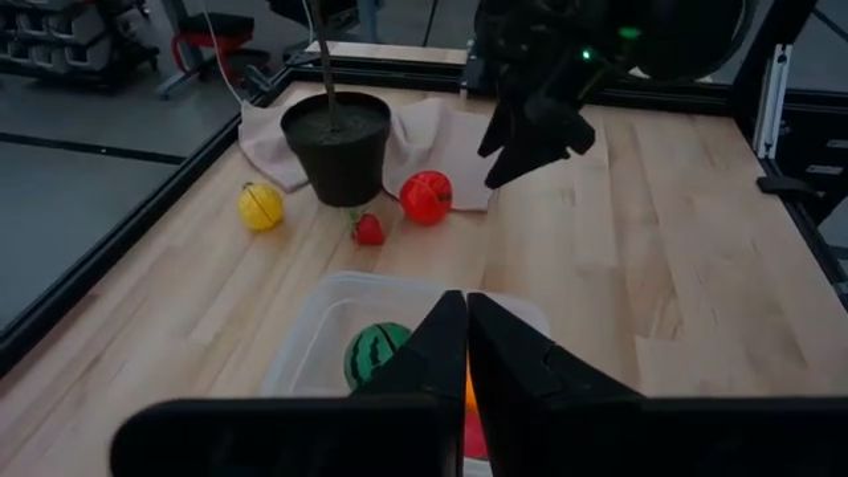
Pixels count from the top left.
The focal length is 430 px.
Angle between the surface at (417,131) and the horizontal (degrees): 3
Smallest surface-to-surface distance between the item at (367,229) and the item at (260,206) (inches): 3.6
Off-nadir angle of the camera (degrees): 45
